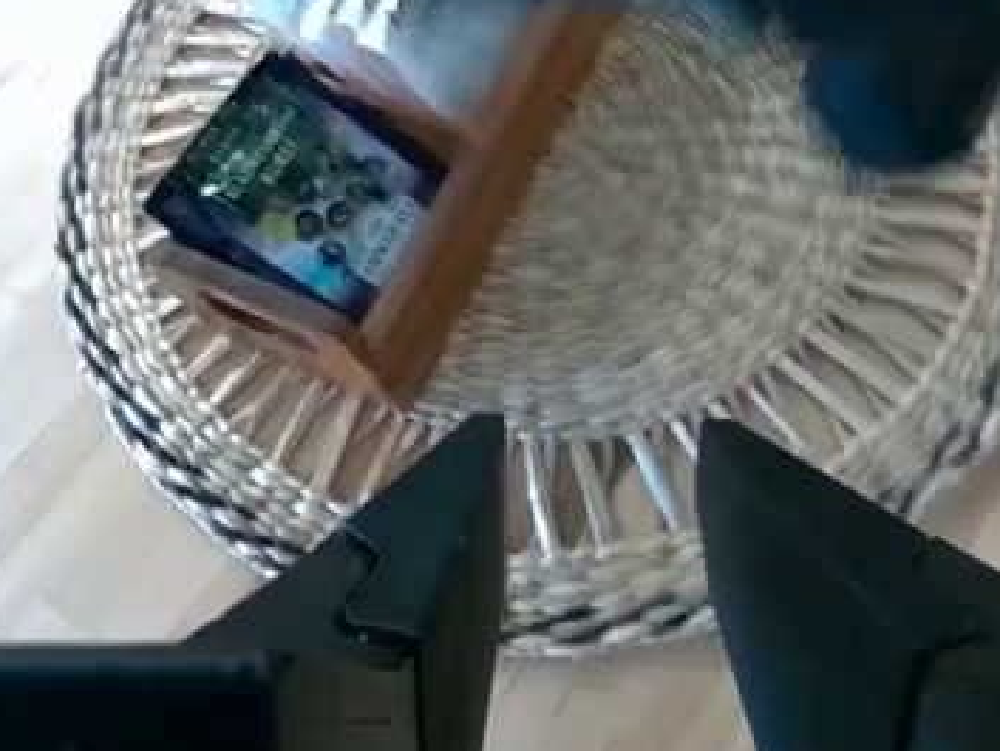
To reach the dark sachet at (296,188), which way would the woven wicker basket at (726,281) need to slide across the image, right or left?
left
Would the fingertips overshoot the woven wicker basket at (726,281) if the gripper advanced 84 millimetres?
no
Quick check: if the gripper pushes 300 millimetres straight ahead, do the fingertips stop short of the dark sachet?
no
